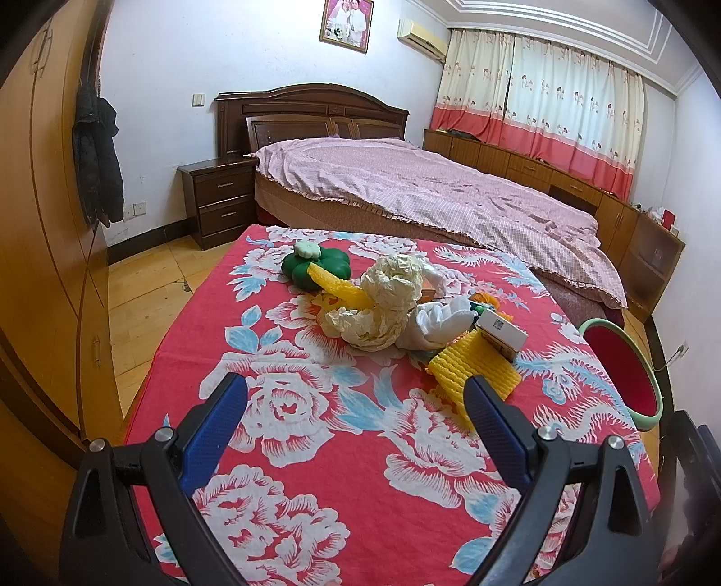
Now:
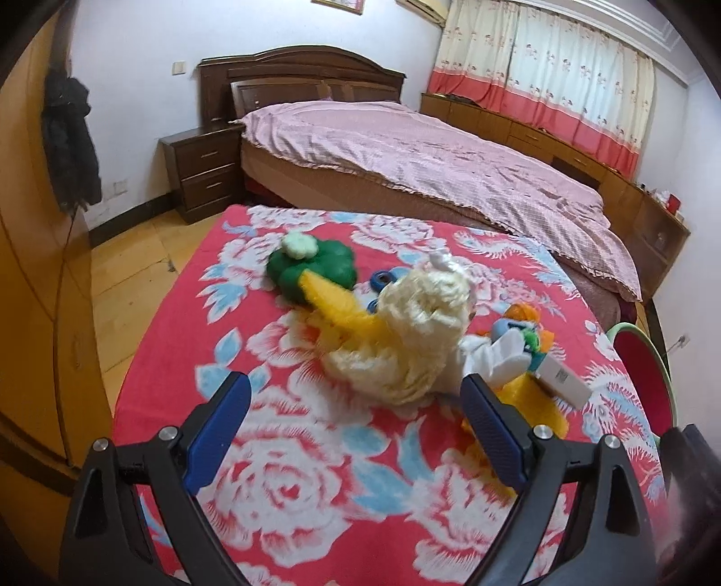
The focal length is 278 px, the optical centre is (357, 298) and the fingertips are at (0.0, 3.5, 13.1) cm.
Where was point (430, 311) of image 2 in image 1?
[391, 275]
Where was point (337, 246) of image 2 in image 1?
[337, 252]
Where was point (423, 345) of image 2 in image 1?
[389, 301]
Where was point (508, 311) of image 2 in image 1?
[470, 297]
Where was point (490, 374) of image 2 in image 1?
[440, 325]
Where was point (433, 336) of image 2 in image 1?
[394, 293]
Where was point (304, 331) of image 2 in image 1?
[309, 307]
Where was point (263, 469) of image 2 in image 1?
[271, 392]
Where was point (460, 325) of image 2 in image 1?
[414, 285]
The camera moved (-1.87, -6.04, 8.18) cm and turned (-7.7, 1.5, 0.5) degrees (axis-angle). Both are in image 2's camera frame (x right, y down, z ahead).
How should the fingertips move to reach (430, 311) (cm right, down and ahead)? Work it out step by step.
In image 1: (391, 275)
Lens distortion: small
With the camera's turn undone = (391, 275) rotated by (7.7, -1.5, -0.5) degrees = (384, 237)
Shift in y = 237 - 311 = -74 px
Pixels from centre = 237 - 298 = -61 px
Depth = (focal length * move down - pixels from centre * move ahead) / shift = (278 * (-6.04) - (-61) * 8.18) / (-74) = (-1679.12 - (-498.98)) / (-74) = -1180.14 / (-74) = 15.9 cm
Right of the camera = (x - centre x) * depth / focal length = (430 - 357) * 15.9 / 278 = 4.2 cm
Down from the camera = (y - centre y) * depth / focal length = (311 - 298) * 15.9 / 278 = 0.7 cm
Offset = (right, down, depth) - fingertips = (4.2, 0.7, 15.9) - (0.0, 3.5, 13.1) = (4.2, -2.8, 2.8) cm
Is that point where the fingertips would close? no
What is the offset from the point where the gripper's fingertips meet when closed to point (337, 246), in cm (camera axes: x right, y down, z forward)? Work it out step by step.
In image 1: (337, 252)
Lens distortion: small
With the camera's turn undone = (337, 252) rotated by (7.7, -1.5, -0.5) degrees = (328, 213)
Shift in y = 213 - 246 = -33 px
Pixels from centre = 213 - 298 = -85 px
Depth = (focal length * move down - pixels from centre * move ahead) / shift = (278 * (-6.04) - (-85) * 8.18) / (-33) = (-1679.12 - (-695.3)) / (-33) = -983.82 / (-33) = 29.8 cm
Right of the camera = (x - centre x) * depth / focal length = (337 - 357) * 29.8 / 278 = -2.1 cm
Down from the camera = (y - centre y) * depth / focal length = (246 - 298) * 29.8 / 278 = -5.6 cm
Offset = (right, down, depth) - fingertips = (-2.1, -5.6, 29.8) - (0.0, 3.5, 13.1) = (-2.1, -9.1, 16.7) cm
Is that point where the fingertips would close? no
